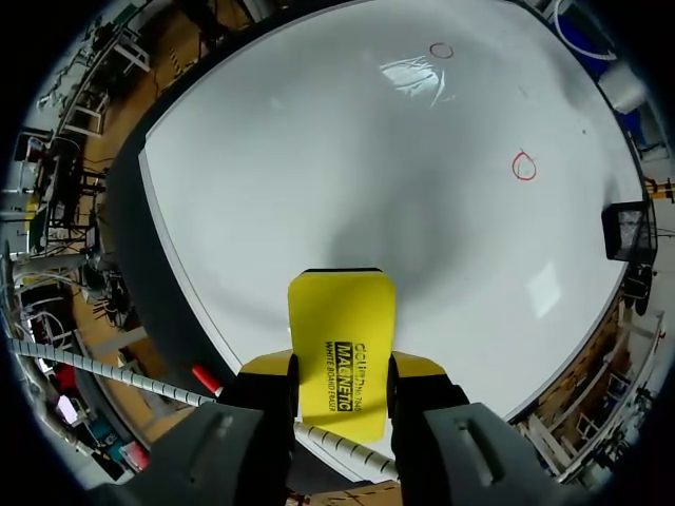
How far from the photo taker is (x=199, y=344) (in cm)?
19.3

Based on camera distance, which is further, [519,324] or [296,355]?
[519,324]

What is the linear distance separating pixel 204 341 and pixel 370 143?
0.826ft

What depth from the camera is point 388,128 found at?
16.1 cm

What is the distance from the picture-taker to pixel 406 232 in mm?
167

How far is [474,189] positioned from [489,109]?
100mm

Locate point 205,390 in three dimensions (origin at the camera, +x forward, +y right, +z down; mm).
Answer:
(201, -172, 165)

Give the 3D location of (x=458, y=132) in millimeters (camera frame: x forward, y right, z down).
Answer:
(156, 103, -112)

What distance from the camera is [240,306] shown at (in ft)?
0.597

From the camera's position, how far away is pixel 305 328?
0.091 metres

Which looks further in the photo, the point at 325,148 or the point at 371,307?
the point at 325,148

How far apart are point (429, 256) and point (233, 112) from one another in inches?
9.20

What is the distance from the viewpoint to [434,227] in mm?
165

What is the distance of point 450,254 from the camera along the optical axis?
165mm

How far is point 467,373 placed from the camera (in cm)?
17.0

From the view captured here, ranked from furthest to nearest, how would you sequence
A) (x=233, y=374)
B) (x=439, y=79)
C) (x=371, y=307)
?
1. (x=233, y=374)
2. (x=439, y=79)
3. (x=371, y=307)

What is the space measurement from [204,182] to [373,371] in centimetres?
21.4

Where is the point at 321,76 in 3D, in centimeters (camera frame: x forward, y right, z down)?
(16.2, -2.1, -17.6)

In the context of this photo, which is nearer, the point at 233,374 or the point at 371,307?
the point at 371,307

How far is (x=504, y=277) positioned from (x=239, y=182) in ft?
0.827

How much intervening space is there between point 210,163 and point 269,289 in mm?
138

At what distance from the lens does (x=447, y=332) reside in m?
0.169

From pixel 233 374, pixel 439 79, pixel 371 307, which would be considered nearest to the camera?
pixel 371 307
